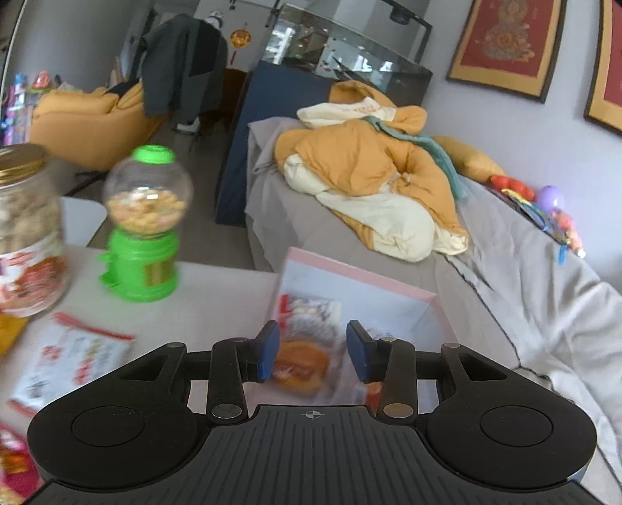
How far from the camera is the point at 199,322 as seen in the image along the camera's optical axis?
10.41 inches

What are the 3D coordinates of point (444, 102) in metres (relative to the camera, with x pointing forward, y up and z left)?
(1.341, 0.860, -0.738)

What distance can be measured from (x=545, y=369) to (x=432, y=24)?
208.7 cm

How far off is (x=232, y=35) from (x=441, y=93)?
3851mm

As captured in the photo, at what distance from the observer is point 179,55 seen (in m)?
0.853

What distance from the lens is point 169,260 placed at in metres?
0.269

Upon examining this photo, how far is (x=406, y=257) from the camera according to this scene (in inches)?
28.27

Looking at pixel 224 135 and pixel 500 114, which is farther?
pixel 224 135

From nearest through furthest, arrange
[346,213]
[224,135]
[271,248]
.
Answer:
[346,213] < [271,248] < [224,135]

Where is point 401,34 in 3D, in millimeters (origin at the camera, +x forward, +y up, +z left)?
(1560, 1587, -636)

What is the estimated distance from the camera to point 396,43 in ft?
5.331

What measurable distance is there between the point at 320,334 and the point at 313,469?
25.0 centimetres

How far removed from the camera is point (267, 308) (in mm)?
314

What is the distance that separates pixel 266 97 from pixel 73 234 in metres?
1.086

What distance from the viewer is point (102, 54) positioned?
89.85 inches

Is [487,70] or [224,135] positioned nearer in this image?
[487,70]

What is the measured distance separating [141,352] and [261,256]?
888 millimetres

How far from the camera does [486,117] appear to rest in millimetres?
1103

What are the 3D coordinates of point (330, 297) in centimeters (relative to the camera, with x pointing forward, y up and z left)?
(33.8, -4.8, -2.1)

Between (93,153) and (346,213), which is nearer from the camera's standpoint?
(346,213)

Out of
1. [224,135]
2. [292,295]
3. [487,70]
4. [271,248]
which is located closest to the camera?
[292,295]

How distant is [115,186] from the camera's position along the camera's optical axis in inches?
8.25

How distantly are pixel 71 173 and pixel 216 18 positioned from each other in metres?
3.730
